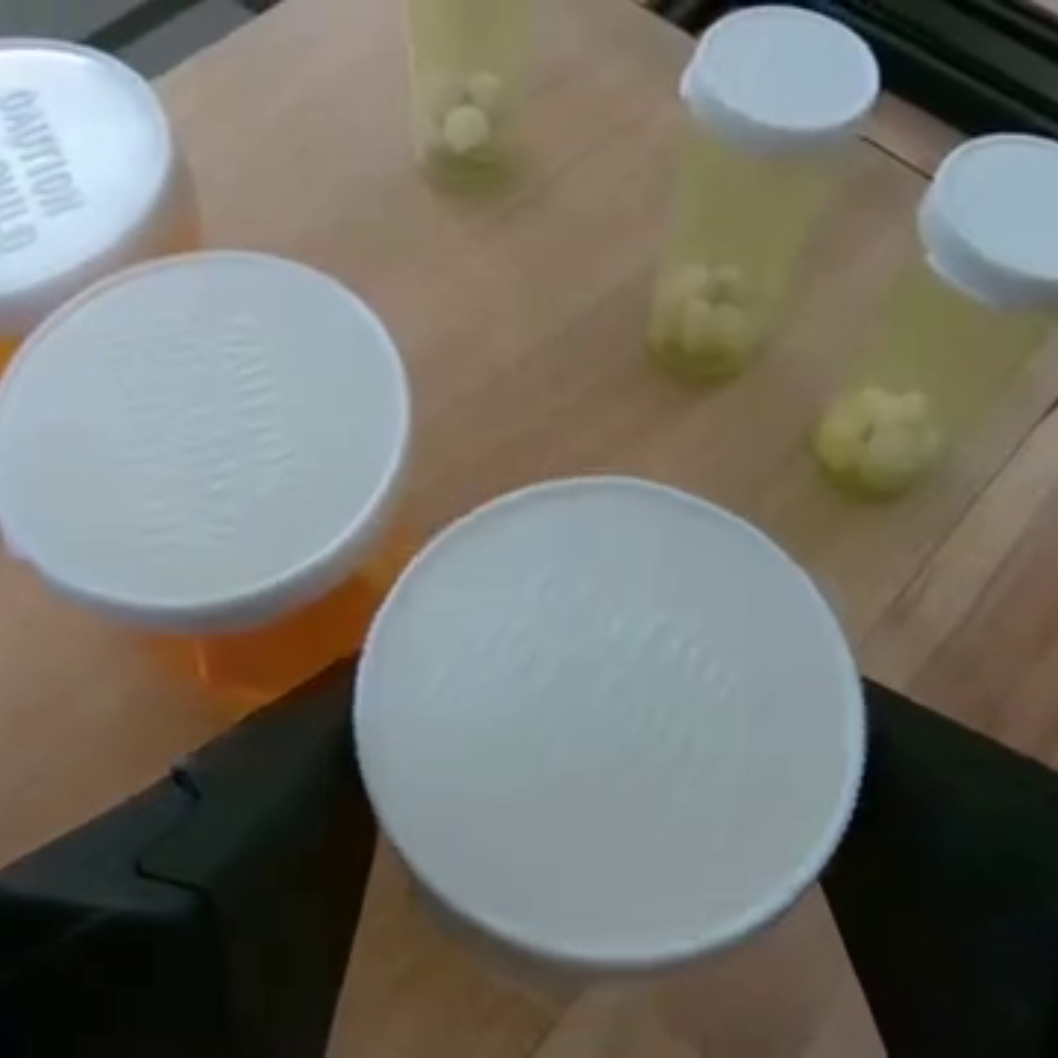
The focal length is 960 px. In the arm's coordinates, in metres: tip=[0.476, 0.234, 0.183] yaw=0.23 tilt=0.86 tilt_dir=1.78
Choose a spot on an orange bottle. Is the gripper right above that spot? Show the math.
Orange bottle: pixel (606, 721)
Where the gripper would land: (606, 704)
Error right in the image ≈ -0.003 m
Error up in the image ≈ -0.010 m
Image right, in the arm's axes = (cos(yaw), sin(yaw)) = (cos(0.23), sin(0.23)) = (0.974, 0.228)
Image up, in the arm's axes = (-sin(yaw), cos(yaw)) = (-0.228, 0.974)
Move = error right · image right + error up · image up = -0.003 · (0.974, 0.228) + (-0.010) · (-0.228, 0.974) = (-0.001, -0.010) m
New position = tip + move = (0.476, 0.234) + (-0.001, -0.010) = (0.475, 0.224) m
Distance to move = √((-0.001)² + (-0.010)²) = 0.010 m
Lined up (within 0.02 m)? 0.010 < 0.02, so yes
